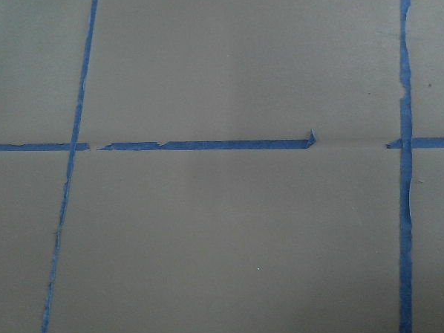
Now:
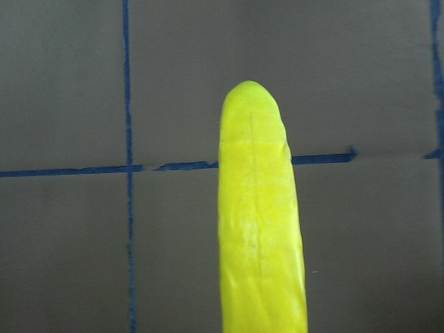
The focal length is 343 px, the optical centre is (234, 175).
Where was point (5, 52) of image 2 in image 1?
out of view
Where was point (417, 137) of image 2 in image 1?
[380, 126]
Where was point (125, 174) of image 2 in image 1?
[68, 152]
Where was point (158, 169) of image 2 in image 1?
[104, 148]
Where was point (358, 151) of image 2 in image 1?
[317, 137]
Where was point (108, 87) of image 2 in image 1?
[65, 61]
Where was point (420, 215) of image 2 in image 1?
[380, 209]
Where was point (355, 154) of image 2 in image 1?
[314, 140]
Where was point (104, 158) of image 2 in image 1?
[47, 134]
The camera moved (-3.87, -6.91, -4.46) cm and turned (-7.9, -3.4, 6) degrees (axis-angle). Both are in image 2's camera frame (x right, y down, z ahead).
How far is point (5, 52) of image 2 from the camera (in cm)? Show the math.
In image 1: out of view, so can't triangulate
Depth by eye ~ 60.8 cm
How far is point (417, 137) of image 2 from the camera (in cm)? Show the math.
In image 1: (380, 126)
Lens distortion: small
Without the rotation = (380, 126) rotated by (7.9, 3.4, -6) degrees = (401, 57)
Parallax in y = 57 - 137 = -80 px
Pixels from centre = 57 - 175 = -118 px
Depth = (focal length * move down - pixels from centre * move ahead) / parallax = (343 * (-6.91) - (-118) * (-4.46)) / (-80) = (-2370.13 - 526.28) / (-80) = -2896.41 / (-80) = 36.2 cm
